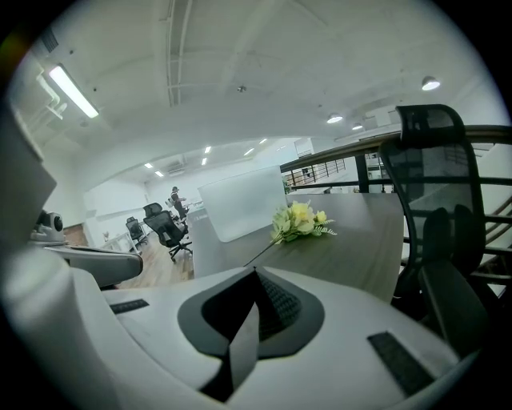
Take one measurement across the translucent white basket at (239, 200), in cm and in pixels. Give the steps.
Physical size ~ 31.3 cm
Edge pixels: (208, 216), (283, 191)
Size in the image = sqrt((283 - 208)**2 + (216 - 191)**2) = 79 px
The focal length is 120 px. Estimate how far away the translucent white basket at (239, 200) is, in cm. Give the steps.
Depth = focal length * physical size / size in the image = 120 * 31.3 / 79 = 47.5 cm
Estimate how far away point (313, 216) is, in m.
0.333
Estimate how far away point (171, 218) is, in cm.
178.3
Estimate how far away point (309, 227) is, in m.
0.303
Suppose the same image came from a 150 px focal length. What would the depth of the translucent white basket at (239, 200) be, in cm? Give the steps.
Depth = focal length * physical size / size in the image = 150 * 31.3 / 79 = 59.4 cm
